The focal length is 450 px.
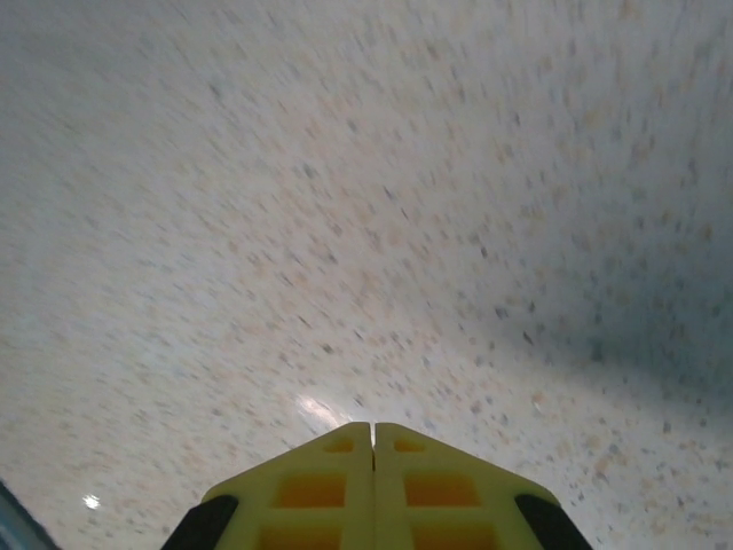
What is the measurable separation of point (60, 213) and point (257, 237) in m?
0.162

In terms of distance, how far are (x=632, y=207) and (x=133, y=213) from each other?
9.25 inches

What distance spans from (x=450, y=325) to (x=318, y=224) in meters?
0.069

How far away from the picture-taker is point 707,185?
12.5 cm

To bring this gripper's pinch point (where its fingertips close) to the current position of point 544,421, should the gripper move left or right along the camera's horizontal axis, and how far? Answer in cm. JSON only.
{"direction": "right", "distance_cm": 5.6}

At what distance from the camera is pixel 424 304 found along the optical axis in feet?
0.537

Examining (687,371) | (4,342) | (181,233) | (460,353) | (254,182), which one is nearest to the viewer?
(687,371)

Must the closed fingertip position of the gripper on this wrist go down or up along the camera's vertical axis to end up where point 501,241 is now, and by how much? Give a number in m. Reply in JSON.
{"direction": "up", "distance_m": 0.048}

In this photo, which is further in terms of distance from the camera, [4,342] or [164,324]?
[4,342]

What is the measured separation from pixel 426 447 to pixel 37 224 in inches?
12.39

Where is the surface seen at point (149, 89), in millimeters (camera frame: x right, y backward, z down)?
(-118, -239, -102)

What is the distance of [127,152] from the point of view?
0.246 meters

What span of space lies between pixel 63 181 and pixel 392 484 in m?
0.297

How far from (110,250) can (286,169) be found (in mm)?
128

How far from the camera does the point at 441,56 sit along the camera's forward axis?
0.163 m

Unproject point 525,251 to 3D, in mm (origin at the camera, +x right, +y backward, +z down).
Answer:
(52, -148, -9)

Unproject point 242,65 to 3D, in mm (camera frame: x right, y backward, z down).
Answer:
(-59, -208, -100)

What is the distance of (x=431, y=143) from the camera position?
0.538ft

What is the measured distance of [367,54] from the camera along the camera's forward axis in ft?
0.581

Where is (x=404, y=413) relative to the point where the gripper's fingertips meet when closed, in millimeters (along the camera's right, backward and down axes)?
(12, -73, 15)

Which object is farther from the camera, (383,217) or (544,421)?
(383,217)

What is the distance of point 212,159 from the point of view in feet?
0.706

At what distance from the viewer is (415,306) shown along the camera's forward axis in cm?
16.5

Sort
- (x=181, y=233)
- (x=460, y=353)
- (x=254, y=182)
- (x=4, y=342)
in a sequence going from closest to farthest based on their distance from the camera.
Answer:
(x=460, y=353) < (x=254, y=182) < (x=181, y=233) < (x=4, y=342)

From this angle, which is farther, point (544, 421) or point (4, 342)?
point (4, 342)

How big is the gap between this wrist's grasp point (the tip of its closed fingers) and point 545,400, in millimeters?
76

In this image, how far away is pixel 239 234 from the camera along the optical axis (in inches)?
8.11
